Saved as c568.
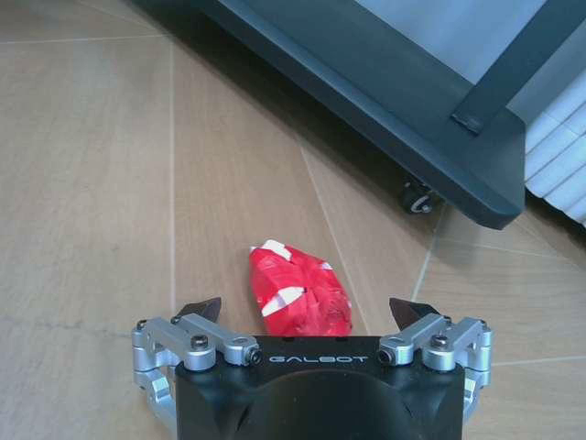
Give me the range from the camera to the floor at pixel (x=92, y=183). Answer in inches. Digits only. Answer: 9.7
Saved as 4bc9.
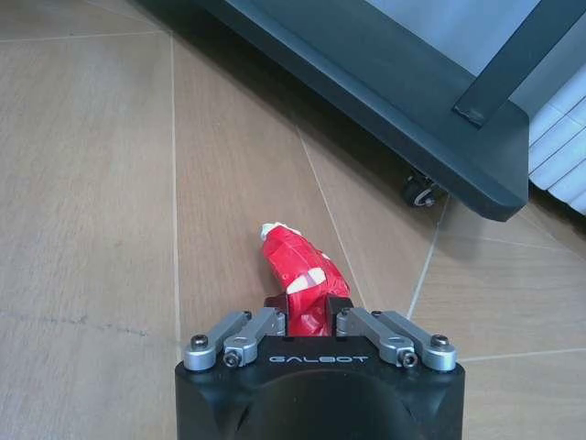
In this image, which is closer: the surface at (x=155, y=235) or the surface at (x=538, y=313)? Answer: surface at (x=155, y=235)
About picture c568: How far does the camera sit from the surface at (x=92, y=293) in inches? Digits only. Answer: 7.8
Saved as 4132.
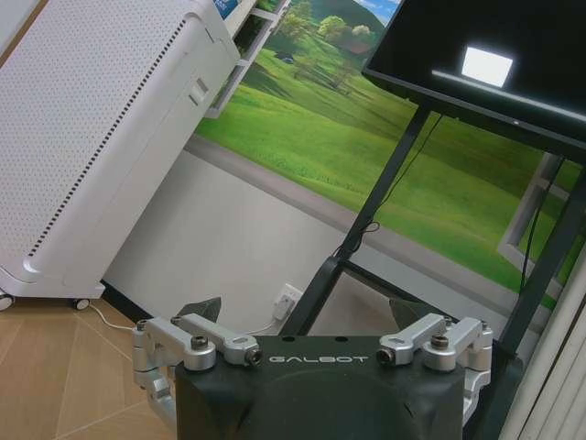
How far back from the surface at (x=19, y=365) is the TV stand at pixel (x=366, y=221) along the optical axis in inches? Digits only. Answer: 13.4
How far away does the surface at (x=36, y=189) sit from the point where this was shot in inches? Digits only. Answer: 39.4
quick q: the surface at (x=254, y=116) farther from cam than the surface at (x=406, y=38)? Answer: Yes.
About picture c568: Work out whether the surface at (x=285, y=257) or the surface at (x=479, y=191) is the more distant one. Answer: surface at (x=479, y=191)
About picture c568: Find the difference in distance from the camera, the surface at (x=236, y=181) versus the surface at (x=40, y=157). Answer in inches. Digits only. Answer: 2.9
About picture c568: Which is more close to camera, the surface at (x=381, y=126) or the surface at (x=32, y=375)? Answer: surface at (x=32, y=375)
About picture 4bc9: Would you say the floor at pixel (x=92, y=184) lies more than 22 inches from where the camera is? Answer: No.
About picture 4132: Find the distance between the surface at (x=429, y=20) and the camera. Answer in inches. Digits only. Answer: 44.5
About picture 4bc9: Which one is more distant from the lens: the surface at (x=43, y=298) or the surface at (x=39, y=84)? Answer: surface at (x=39, y=84)
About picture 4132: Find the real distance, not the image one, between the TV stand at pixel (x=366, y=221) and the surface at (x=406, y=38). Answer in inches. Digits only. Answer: 23.4
